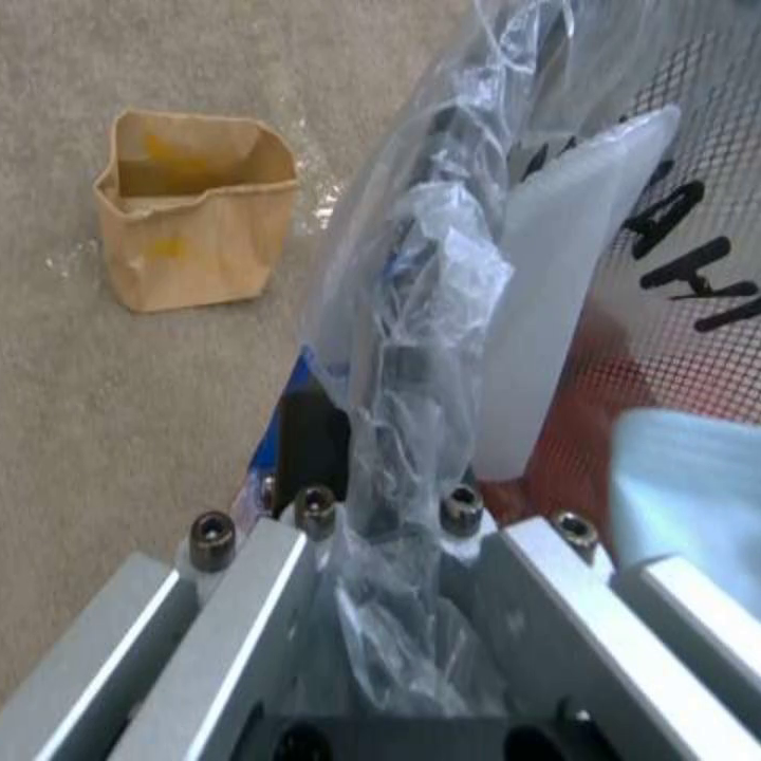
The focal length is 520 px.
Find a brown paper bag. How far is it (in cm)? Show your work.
Location: (197, 226)
Opposite edges: (97, 207), (290, 223)
Size in the image = √((290 − 97)² + (223 − 207)²) = 194 px
Physical size ≈ 16.7 cm
Distance = focal length × physical size / size in the image = 520 × 16.7 / 194 = 44.8 cm
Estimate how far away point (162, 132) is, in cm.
43.6
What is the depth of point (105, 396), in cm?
41.1
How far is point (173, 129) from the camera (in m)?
0.439
